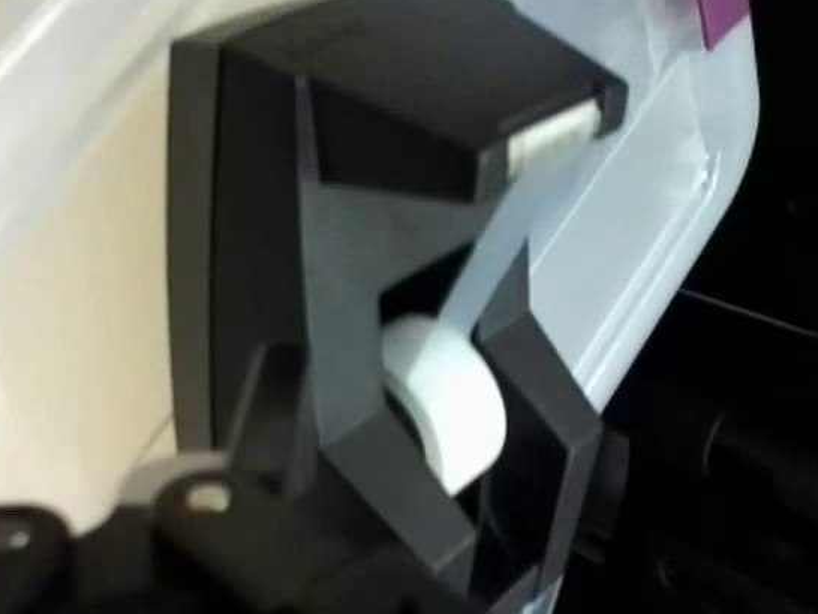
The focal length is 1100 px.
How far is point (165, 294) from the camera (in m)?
0.218
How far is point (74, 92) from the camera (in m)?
0.181
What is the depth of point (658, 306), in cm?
41.9
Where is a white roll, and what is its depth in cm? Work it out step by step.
Position in the image: (444, 388)
Endpoints: (404, 316), (487, 470)
Apparent size = √((487 - 404)² + (470 - 316)²) = 175 px
Actual size ≈ 3.6 cm
Depth = focal length × actual size / apparent size = 1100 × 3.6 / 175 = 22.6 cm
